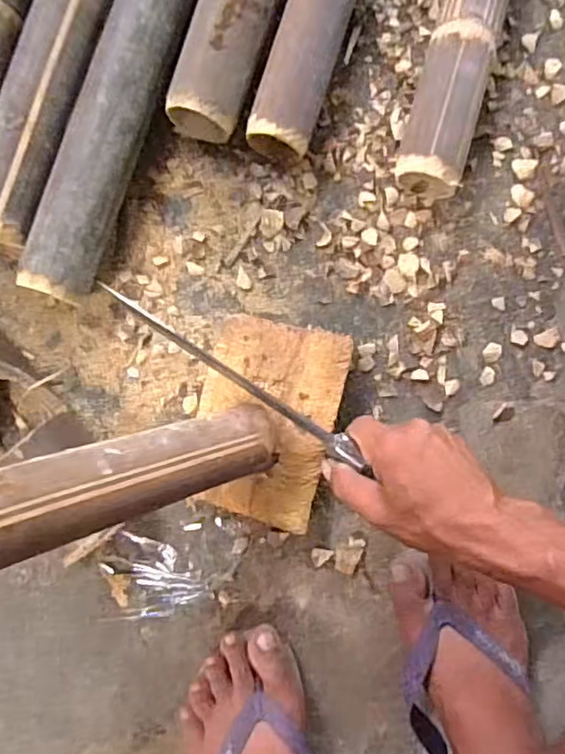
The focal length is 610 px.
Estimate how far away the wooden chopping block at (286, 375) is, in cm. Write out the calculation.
Opposite edges: (290, 326), (239, 517)
Physical size ≈ 17.3 cm
Size in the image = √((290 - 239)² + (517 - 326)²) = 198 px
Depth = focal length × physical size / size in the image = 610 × 17.3 / 198 = 53.3 cm
